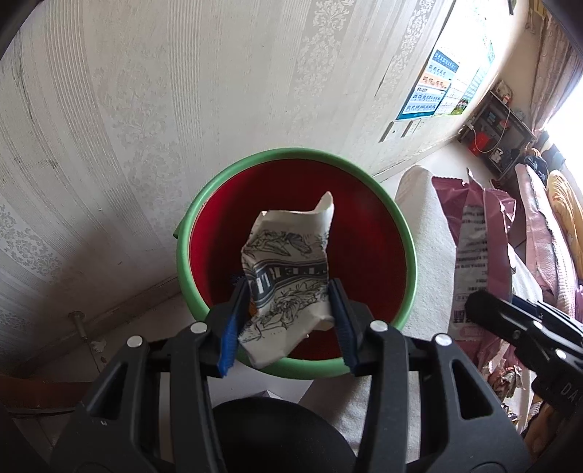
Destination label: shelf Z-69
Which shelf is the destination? The destination is shelf Z-69.
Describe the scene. Black gripper jaws reach over a round red container with a green rim, beside a pale patterned wall. A crumpled, silvery-white patterned item is at the jaws, and another black gripper on the right has a maroon crumpled item. Bedding, a curtain and a bright window area are in the background.
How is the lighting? Daylight, brightest at the right
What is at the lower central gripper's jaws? A crumpled, silvery-white item with dark patterning is between the jaws.
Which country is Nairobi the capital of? Kenya
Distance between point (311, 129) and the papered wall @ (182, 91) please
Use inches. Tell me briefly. Point (311, 129) and the papered wall @ (182, 91) sit about 10.7 inches from each other.
